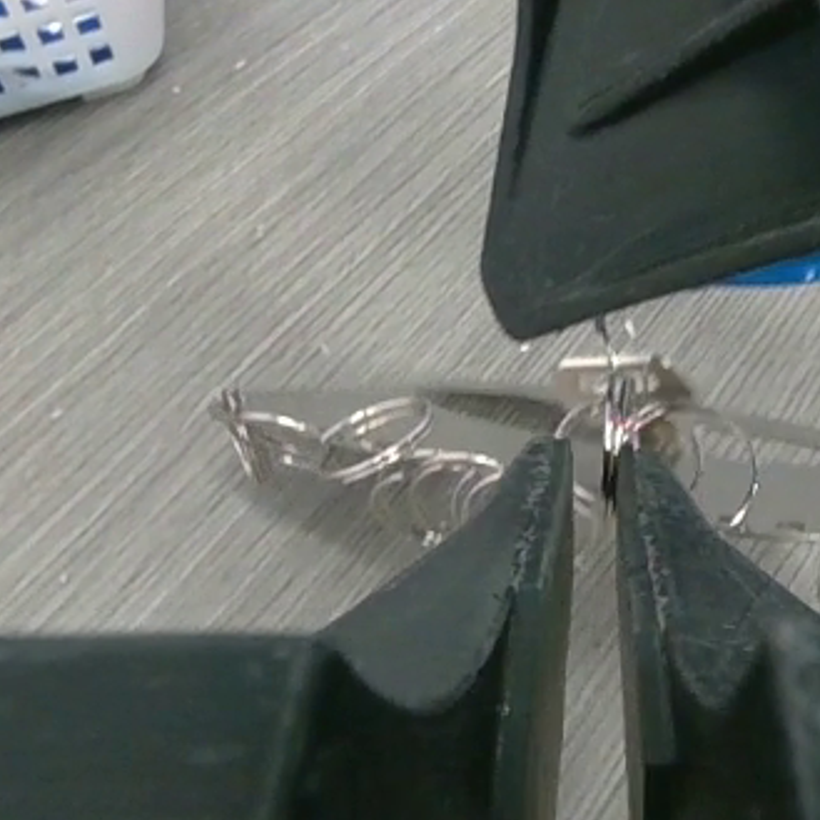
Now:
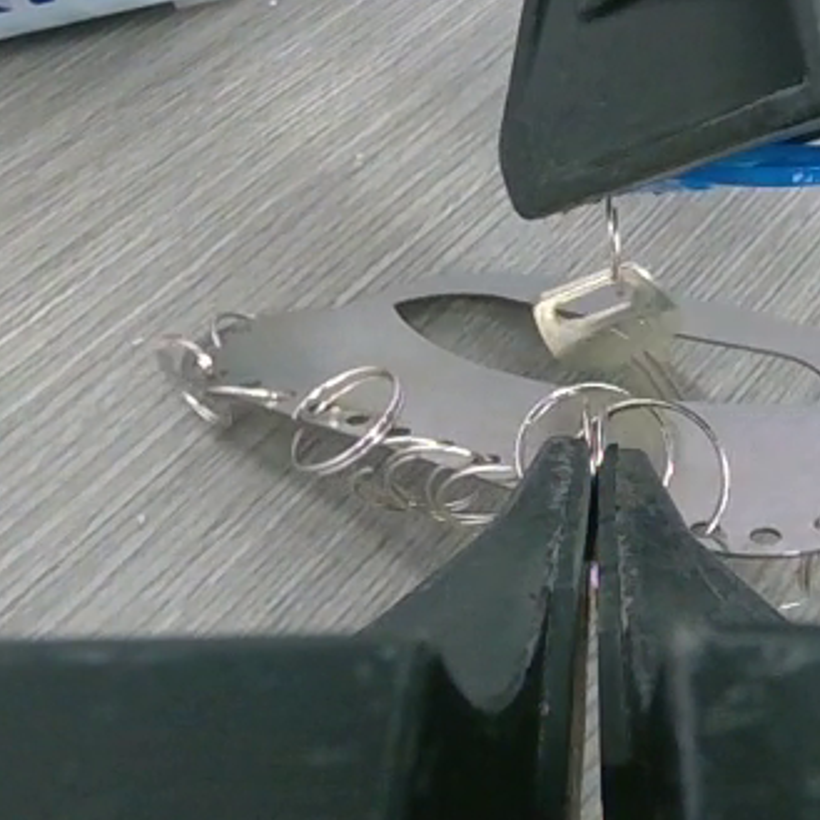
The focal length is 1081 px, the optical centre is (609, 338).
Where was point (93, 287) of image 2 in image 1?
[13, 367]
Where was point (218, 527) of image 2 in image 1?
[135, 579]
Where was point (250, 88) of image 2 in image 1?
[156, 171]
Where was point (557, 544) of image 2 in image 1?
on the gripper
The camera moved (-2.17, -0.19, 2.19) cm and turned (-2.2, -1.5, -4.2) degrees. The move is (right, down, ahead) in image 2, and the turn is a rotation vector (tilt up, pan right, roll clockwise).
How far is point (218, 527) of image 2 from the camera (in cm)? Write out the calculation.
Match in image 1: (135, 579)
Lens distortion: small
Without the rotation = (135, 579) rotated by (2.2, 1.5, 4.2) degrees = (157, 500)
Shift in x = 157 - 218 = -61 px
Pixels from centre = 157 - 609 = -452 px
Depth = (focal length · move right - pixels from centre · move ahead) / shift = (1081 · (-2.17) - (-452) · 2.19) / (-61) = (-2345.77 - (-989.88)) / (-61) = -1355.89 / (-61) = 22.2 cm
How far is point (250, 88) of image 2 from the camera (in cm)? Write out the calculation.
Match in image 1: (156, 171)
Lens distortion: small
Without the rotation = (156, 171) rotated by (2.2, 1.5, 4.2) degrees = (201, 99)
Shift in x = 201 - 250 = -49 px
Pixels from centre = 201 - 609 = -408 px
Depth = (focal length · move right - pixels from centre · move ahead) / shift = (1081 · (-2.17) - (-408) · 2.19) / (-49) = (-2345.77 - (-893.52)) / (-49) = -1452.25 / (-49) = 29.6 cm
